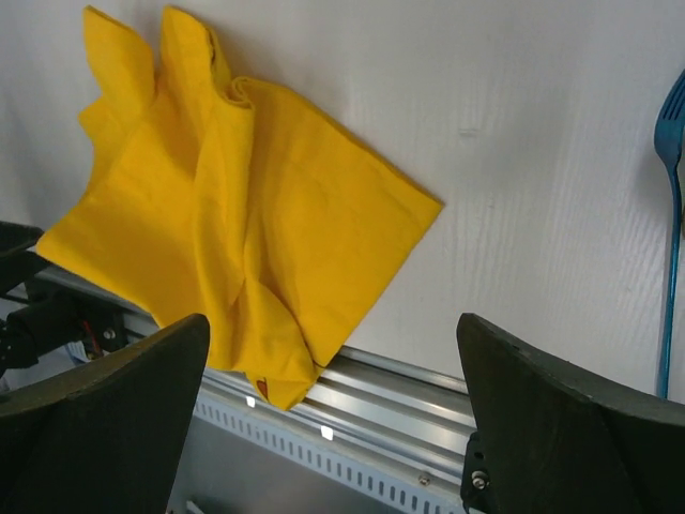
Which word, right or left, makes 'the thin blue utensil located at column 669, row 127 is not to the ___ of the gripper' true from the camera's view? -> Left.
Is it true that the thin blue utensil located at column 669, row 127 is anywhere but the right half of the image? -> No.
